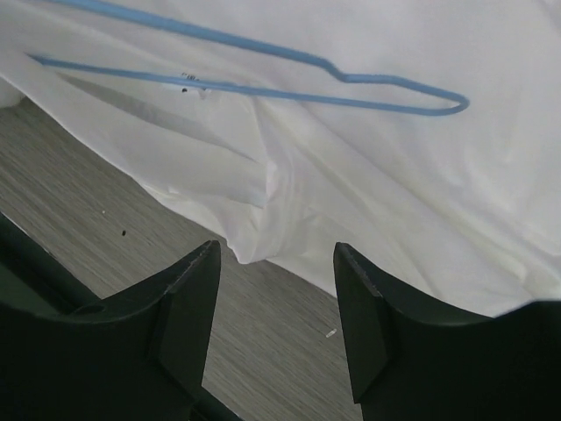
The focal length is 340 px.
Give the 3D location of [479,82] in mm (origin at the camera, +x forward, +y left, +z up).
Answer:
(191, -111, 72)

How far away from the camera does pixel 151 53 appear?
233 mm

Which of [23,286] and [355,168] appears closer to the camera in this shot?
[355,168]

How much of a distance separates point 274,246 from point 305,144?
0.224 ft

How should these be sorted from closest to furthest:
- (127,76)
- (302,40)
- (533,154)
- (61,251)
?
1. (533,154)
2. (302,40)
3. (127,76)
4. (61,251)

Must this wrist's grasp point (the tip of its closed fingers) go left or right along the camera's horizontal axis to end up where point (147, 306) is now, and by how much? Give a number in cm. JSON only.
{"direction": "left", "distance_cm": 2.7}

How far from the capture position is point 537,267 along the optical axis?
188 mm

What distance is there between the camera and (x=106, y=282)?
267 millimetres

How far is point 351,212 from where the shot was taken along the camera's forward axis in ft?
0.696

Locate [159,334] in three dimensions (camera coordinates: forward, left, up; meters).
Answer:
(0.077, 0.028, -0.028)

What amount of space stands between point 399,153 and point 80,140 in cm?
23.6

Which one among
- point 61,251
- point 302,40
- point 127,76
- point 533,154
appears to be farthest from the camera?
point 61,251

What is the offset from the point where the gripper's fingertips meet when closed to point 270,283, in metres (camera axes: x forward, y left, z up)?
(0.096, 0.005, -0.035)

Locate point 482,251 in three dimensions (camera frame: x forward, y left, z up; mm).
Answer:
(197, -116, -24)

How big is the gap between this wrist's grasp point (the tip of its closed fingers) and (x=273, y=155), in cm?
8.6

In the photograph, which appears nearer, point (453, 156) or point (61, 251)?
point (453, 156)

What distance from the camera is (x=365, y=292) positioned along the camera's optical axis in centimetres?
9.6

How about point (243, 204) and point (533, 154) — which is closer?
point (533, 154)

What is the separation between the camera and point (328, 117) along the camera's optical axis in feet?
0.702

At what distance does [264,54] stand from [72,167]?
174 mm

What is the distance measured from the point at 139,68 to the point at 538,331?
0.263 meters

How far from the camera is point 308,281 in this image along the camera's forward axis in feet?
0.792

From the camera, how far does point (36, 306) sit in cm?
27.9

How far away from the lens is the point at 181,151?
236mm

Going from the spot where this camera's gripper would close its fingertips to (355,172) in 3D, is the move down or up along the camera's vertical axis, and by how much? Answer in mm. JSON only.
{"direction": "up", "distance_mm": 41}

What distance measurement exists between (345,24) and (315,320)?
195 mm

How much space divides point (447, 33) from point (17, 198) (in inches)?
13.13
